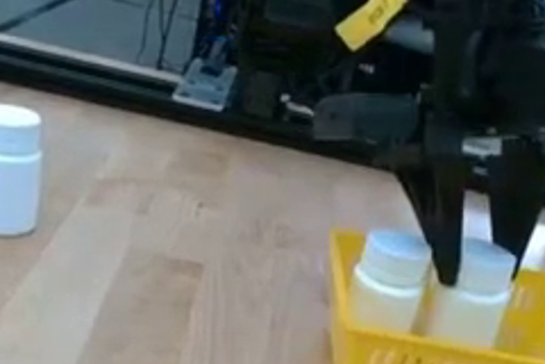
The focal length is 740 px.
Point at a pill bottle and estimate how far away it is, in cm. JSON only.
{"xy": [389, 276], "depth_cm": 37.6}
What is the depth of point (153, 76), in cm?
73.4
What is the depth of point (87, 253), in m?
0.431
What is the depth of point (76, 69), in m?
0.688
